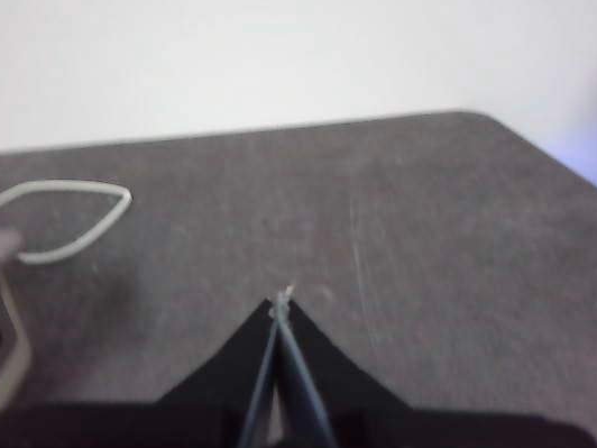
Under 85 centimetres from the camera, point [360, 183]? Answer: yes
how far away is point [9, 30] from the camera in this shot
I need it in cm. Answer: 63.7 centimetres
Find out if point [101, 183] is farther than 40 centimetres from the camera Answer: yes
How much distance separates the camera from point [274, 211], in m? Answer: 0.545 metres
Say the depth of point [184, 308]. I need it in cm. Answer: 41.3 centimetres
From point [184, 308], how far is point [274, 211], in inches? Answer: 6.7 inches
